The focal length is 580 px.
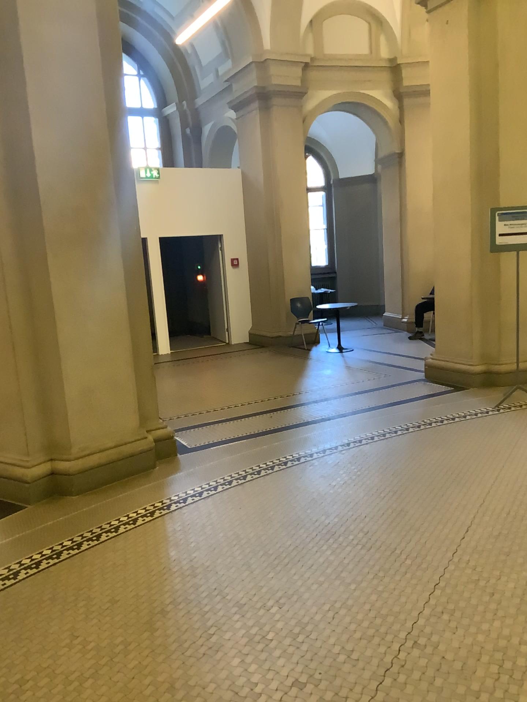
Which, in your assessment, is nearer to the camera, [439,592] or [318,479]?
[439,592]

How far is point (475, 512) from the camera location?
331cm

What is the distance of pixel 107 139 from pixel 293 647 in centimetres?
341

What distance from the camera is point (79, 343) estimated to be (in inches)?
160

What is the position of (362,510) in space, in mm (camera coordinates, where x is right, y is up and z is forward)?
(593, -989, 3457)

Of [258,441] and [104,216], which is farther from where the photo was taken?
[258,441]

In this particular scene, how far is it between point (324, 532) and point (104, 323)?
83.8 inches

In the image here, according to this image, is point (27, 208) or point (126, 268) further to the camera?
point (126, 268)

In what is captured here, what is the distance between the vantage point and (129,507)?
3705mm

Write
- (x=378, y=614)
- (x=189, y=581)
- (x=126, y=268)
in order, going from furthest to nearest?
1. (x=126, y=268)
2. (x=189, y=581)
3. (x=378, y=614)

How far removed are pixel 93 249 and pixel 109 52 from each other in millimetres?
1377

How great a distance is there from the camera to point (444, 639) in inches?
89.8

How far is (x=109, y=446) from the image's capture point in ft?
14.0

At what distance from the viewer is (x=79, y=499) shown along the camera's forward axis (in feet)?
12.9

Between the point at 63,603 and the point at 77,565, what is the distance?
0.35 meters

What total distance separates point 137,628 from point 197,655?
0.34 meters

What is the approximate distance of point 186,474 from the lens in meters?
4.21

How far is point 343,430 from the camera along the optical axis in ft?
16.2

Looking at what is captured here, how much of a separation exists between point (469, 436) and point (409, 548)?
1841 millimetres

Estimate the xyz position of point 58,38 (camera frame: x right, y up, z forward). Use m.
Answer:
(-1.34, 2.00, 3.82)

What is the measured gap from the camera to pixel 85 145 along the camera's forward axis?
4000 millimetres

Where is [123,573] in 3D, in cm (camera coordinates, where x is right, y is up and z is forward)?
(-70, -116, 293)

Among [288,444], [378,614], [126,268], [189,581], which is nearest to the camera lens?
[378,614]
